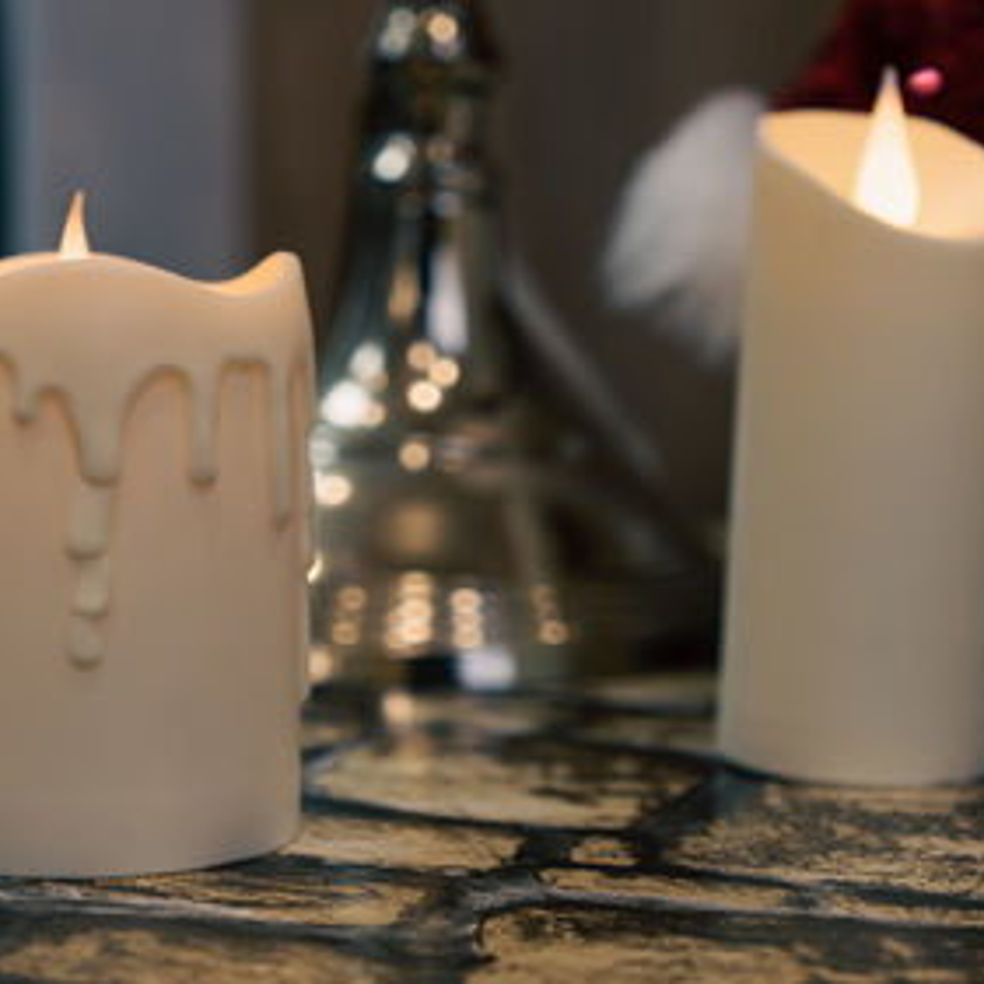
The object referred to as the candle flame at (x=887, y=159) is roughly 3 centimetres long.
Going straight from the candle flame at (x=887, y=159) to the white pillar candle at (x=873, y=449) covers 6 centimetres.
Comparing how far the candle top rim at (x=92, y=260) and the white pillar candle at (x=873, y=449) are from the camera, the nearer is the candle top rim.
